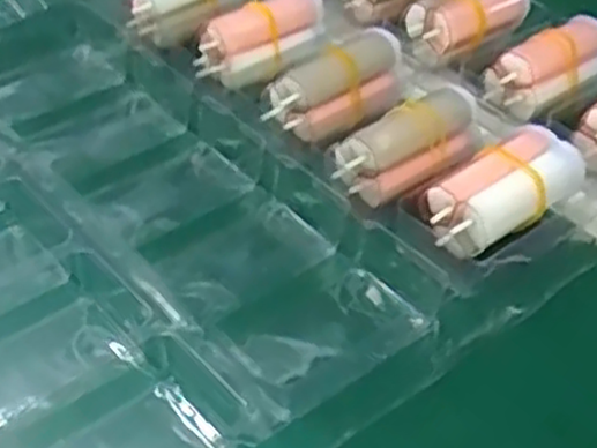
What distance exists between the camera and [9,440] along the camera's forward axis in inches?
10.80

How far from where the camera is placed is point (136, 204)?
14.49 inches

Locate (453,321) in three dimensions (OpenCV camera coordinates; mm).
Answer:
(59, 38, 330)

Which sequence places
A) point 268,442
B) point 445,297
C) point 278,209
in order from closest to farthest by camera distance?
point 268,442 → point 445,297 → point 278,209

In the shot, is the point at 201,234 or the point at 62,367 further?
the point at 201,234

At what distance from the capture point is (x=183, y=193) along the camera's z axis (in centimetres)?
37.8

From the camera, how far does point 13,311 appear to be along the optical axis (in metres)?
0.315

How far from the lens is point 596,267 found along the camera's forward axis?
36.6 cm

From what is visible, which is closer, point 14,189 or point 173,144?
point 14,189

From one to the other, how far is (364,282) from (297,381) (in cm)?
6.4

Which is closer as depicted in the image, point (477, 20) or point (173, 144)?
point (173, 144)

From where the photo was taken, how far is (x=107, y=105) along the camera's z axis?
1.375 ft

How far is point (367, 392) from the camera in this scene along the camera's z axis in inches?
12.04

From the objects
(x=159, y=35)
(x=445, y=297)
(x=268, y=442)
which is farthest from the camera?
(x=159, y=35)

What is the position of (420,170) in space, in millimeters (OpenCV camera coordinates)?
(51, -22, 372)

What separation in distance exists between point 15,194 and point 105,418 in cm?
11.0

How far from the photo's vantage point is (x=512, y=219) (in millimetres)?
348

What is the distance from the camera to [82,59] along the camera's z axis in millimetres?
441

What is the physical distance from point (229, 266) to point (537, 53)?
0.634 feet

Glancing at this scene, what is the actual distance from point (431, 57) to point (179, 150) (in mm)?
141

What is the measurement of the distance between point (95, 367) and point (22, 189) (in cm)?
8.9

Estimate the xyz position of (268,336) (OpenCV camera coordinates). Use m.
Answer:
(-0.011, 0.042, 0.316)

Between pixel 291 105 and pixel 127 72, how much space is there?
0.088 m
